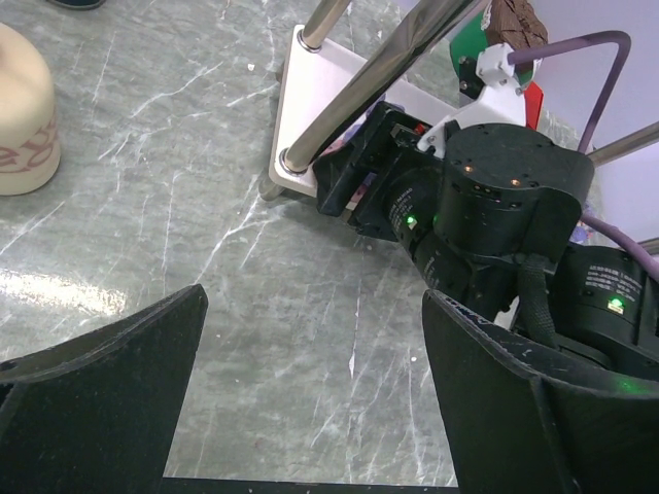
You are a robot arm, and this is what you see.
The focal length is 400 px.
Check whether the distance from the camera to point (112, 416) exceeds 2 inches. Yes.
How far is point (112, 416) from point (631, 120)? 41.2 inches.
Where along the depth axis is point (631, 120), counting from the camera? 32.5 inches.
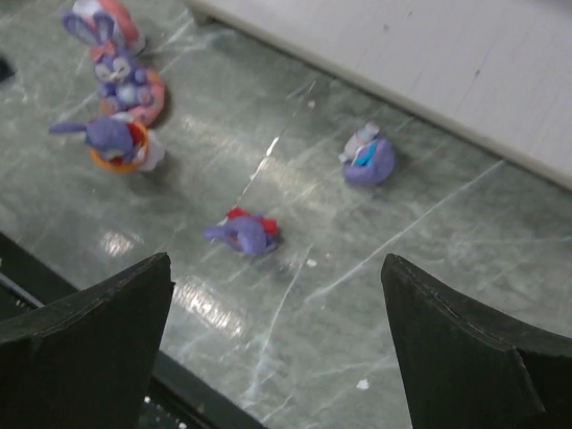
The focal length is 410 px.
Check whether the distance from the camera to point (71, 222) exceeds 20 inches. No.
How far is point (201, 141) from point (120, 405)? 11.8 inches.
Where along the depth axis is point (200, 129), counting from the camera? 15.0 inches.
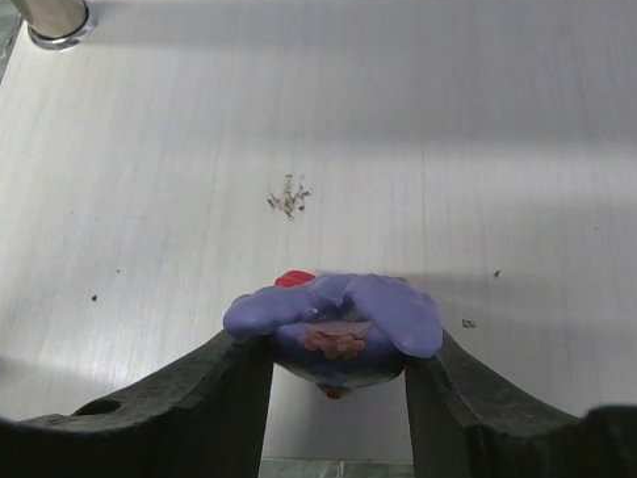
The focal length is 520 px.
Check whether the distance from the camera to point (109, 305) exceeds 3 inches. Yes.
How far is point (170, 208) from point (109, 305)? 1.6 inches.
Where along the depth axis is point (607, 15), counting from the camera? 8.3 inches.
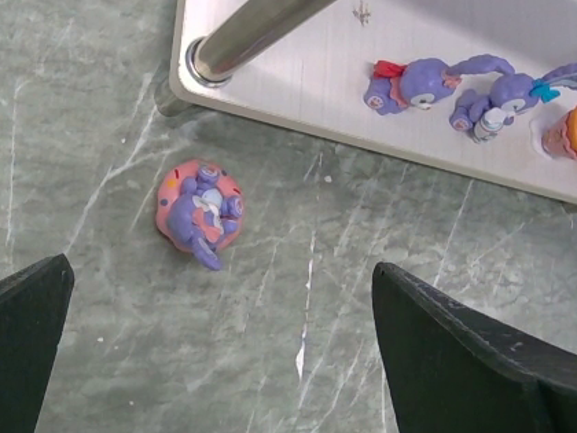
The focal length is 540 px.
Check whether the distance from the camera to point (176, 264) exceeds 28 inches. No.
How far is point (407, 99) from point (89, 197)? 8.2 inches.
Where along the depth axis is point (175, 0), counting from the camera? 14.6 inches.
